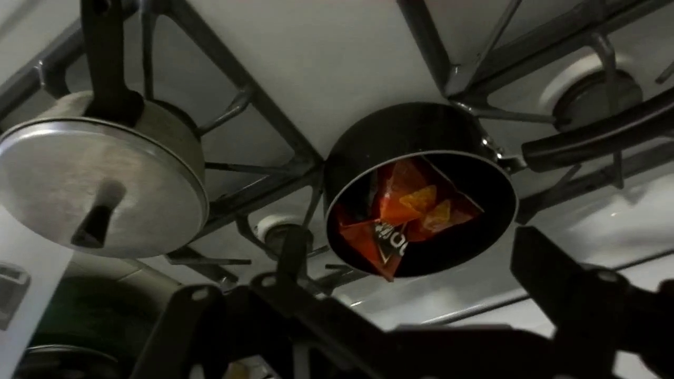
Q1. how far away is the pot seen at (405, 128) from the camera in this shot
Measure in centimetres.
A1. 33.5 cm

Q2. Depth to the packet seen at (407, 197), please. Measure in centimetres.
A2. 34.5 cm

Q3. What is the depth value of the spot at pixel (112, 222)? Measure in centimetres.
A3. 32.6 cm

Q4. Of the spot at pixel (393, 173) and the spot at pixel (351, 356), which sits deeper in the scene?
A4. The spot at pixel (393, 173)

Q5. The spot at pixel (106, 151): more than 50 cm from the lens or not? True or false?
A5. False

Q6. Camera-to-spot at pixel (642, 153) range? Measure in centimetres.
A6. 43.5 cm

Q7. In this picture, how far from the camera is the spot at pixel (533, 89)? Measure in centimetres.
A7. 37.1 cm

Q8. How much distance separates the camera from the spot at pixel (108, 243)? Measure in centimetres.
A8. 34.7 cm

